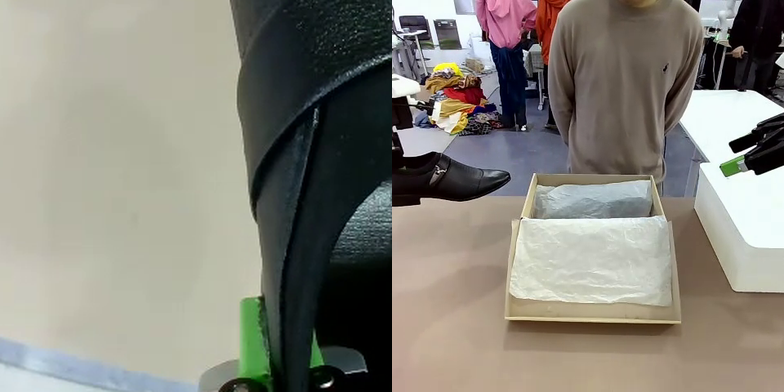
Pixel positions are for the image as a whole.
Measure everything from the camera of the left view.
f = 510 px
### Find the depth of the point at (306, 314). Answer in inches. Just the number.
3.8

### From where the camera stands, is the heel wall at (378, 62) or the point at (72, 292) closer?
heel wall at (378, 62)

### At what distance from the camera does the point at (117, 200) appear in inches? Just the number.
13.1

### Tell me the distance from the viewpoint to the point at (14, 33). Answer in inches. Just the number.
11.4

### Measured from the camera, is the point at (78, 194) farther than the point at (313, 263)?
Yes.

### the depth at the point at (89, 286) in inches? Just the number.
14.0

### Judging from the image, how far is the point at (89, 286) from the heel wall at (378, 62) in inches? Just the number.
12.1

